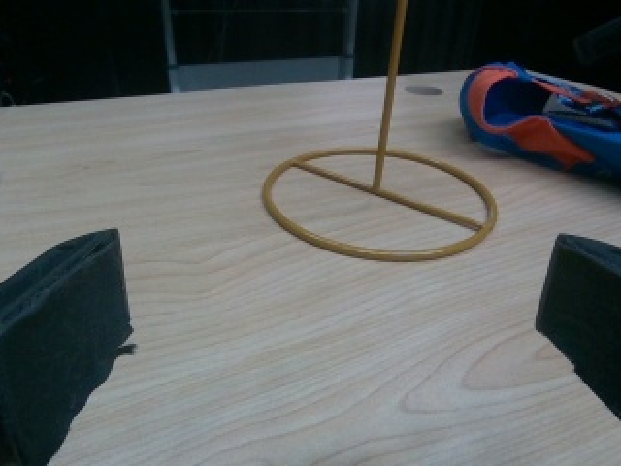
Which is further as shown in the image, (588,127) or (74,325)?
(588,127)

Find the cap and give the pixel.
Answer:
(583,127)

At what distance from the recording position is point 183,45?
174.4cm

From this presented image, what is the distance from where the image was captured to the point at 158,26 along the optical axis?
1.54 meters

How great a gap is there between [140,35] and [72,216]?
1519 millimetres

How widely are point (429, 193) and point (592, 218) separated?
0.347 feet

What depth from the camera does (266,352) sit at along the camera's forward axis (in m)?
0.18

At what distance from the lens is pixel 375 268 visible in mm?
229

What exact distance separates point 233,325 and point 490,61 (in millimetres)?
1603

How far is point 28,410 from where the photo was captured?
0.06 metres

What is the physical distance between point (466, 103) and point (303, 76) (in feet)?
5.25

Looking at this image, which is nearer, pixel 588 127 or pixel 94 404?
pixel 94 404

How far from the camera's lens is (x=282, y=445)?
142 millimetres

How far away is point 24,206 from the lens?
0.27 meters

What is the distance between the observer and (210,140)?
1.245 feet

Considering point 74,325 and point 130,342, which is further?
point 130,342

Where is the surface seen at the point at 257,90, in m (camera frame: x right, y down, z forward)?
(-0.069, -0.185, 0.541)

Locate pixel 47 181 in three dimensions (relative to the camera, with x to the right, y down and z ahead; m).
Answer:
(-0.194, -0.038, 0.300)
